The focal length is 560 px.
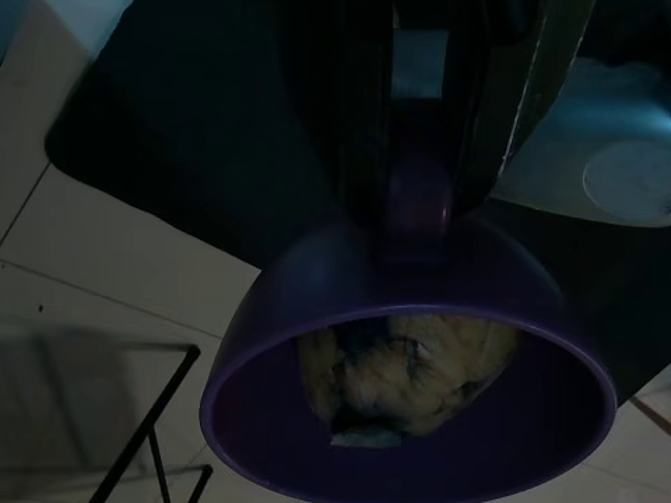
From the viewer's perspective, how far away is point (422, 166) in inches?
3.17

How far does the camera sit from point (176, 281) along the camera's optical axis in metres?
0.916

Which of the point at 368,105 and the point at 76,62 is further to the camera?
the point at 76,62

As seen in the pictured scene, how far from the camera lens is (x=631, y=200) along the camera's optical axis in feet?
0.947

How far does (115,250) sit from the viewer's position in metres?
0.860

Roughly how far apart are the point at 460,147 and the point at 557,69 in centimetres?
1.5

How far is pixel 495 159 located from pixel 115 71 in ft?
2.421

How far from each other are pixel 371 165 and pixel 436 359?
0.061m

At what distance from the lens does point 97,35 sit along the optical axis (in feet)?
2.249

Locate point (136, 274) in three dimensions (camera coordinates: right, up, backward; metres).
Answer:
(-0.318, -0.038, -0.890)

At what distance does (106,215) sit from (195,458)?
61.5 cm

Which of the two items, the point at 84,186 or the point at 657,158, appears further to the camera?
the point at 84,186

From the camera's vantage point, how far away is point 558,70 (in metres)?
0.069

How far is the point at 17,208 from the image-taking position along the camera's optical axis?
79.0 centimetres

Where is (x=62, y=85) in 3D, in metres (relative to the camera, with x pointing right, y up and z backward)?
(-0.340, 0.205, -0.708)

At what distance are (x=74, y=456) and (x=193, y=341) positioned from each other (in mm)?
346

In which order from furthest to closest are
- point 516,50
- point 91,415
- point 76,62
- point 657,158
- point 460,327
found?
point 91,415 → point 76,62 → point 657,158 → point 460,327 → point 516,50

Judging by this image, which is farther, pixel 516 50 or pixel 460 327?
pixel 460 327

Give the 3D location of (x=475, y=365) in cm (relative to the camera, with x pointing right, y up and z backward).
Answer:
(3.2, -2.6, -12.6)

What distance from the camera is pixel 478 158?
0.075 metres

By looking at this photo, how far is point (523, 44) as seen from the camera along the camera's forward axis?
0.212 feet

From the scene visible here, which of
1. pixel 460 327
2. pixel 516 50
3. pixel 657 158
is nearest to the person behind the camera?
pixel 516 50
